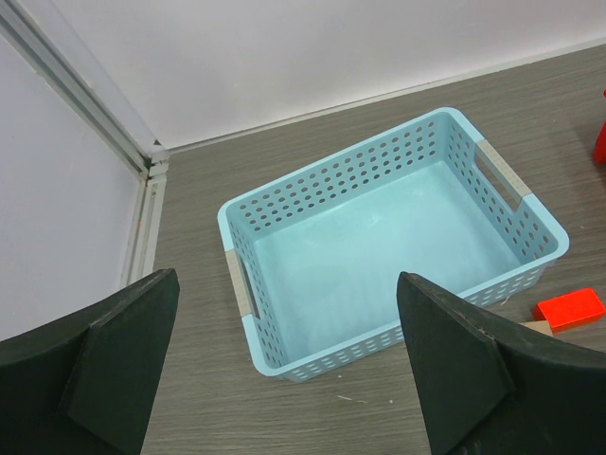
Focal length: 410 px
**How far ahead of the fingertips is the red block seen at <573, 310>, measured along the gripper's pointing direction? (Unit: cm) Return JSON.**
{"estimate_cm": 9.7}

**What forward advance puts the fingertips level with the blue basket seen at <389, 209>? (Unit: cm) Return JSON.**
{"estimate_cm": 26.0}

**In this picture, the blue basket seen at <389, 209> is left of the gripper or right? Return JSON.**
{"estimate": "right"}

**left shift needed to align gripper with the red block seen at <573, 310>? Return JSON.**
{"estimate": false}

